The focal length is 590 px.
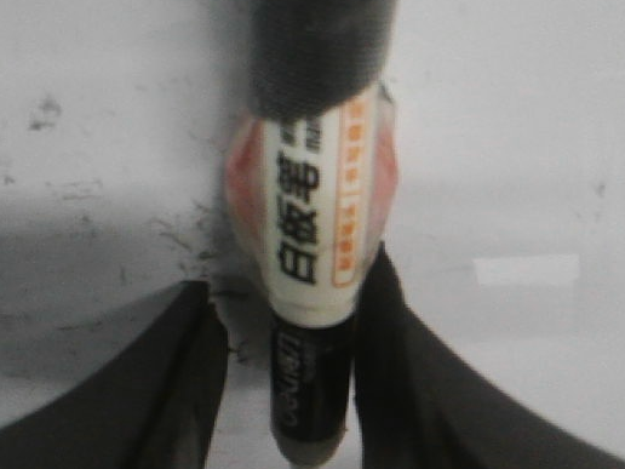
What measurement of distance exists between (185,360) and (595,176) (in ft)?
0.268

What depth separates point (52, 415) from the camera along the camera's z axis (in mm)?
74

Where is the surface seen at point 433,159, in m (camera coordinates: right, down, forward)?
(0.023, -0.014, 0.111)

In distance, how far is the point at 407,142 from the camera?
109mm

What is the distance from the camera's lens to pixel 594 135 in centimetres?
11.0

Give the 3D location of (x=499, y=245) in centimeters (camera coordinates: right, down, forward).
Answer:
(3.8, 0.2, 12.3)

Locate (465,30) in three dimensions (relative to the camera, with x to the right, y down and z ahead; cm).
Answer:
(2.5, -3.4, 9.8)

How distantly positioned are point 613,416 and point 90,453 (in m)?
0.133

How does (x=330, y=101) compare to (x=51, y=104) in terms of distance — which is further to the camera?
(x=51, y=104)

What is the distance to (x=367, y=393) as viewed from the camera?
4.06 inches

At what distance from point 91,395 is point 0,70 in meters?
0.057

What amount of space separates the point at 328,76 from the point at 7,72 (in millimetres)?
61

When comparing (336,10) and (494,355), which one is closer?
(336,10)

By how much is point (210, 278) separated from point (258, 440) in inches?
2.07

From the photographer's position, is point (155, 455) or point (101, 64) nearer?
point (155, 455)

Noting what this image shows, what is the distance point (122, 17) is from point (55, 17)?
1.1 centimetres

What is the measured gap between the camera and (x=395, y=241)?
0.122 meters

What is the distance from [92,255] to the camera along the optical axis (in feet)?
0.394

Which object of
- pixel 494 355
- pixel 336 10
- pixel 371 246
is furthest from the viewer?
pixel 494 355

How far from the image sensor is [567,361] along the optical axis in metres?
0.142

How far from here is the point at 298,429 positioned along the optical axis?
109 mm

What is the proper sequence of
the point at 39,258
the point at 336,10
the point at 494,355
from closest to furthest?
the point at 336,10 → the point at 39,258 → the point at 494,355

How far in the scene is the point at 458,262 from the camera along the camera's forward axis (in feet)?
0.411
